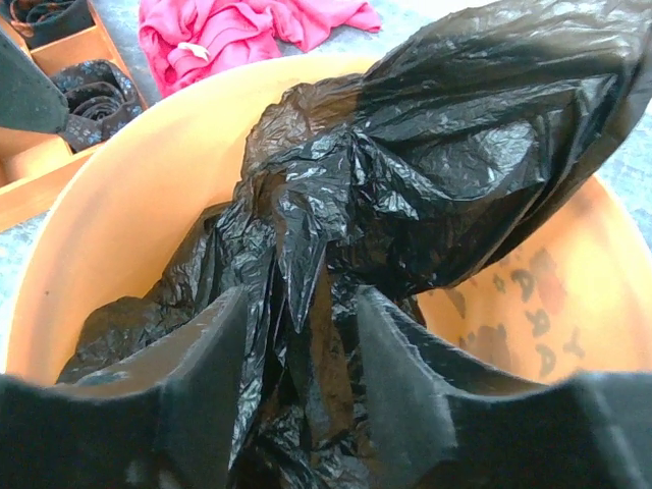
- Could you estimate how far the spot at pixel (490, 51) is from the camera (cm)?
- 14.6 centimeters
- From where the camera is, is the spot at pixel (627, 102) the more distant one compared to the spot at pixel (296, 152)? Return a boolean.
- false
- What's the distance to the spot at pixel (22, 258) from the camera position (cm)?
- 42.7 centimeters
